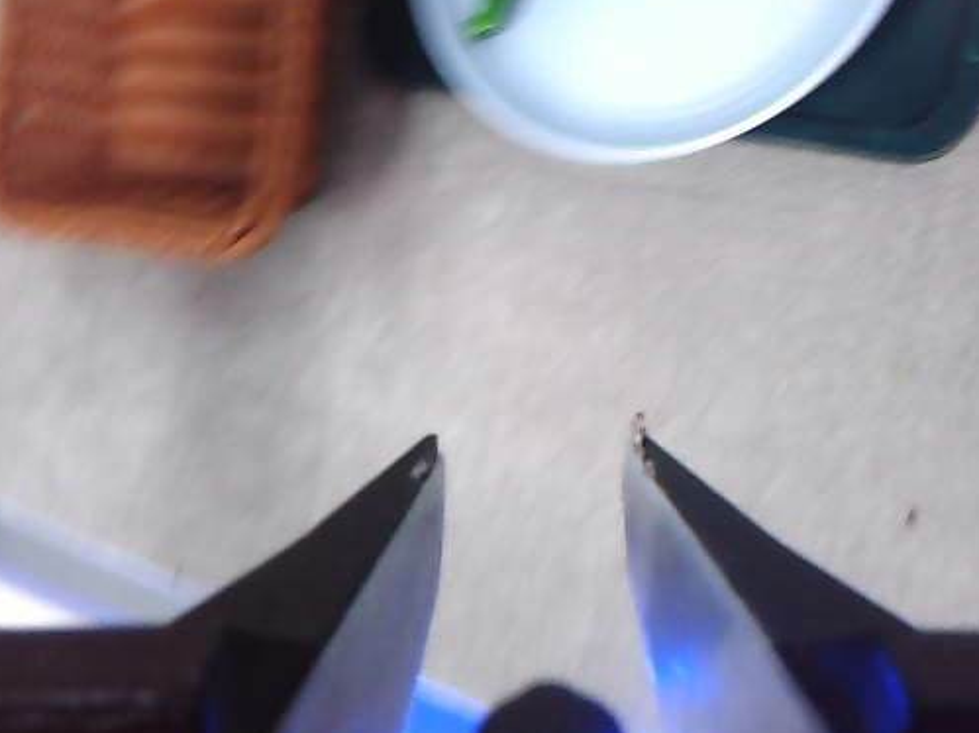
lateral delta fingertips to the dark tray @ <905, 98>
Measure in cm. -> From here, 13.2cm right.
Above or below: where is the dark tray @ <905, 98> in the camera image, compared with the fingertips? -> In the camera image, the dark tray @ <905, 98> is above the fingertips.
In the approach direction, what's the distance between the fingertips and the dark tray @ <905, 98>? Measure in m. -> 0.217m more.
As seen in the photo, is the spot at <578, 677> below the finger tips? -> Yes.
